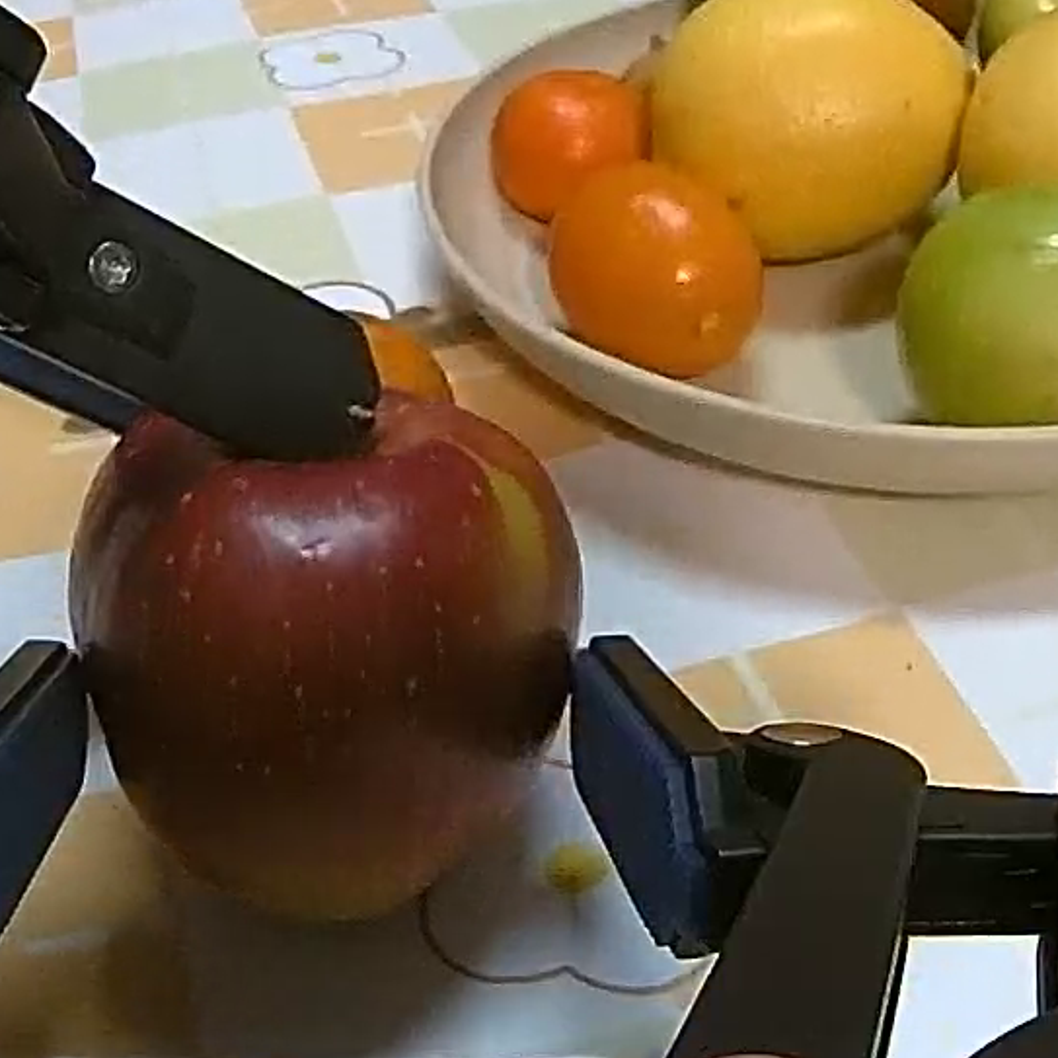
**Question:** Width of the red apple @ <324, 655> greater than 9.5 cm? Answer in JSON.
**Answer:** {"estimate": false}

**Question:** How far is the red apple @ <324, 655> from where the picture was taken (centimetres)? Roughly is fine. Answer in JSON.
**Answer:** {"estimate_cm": 12}

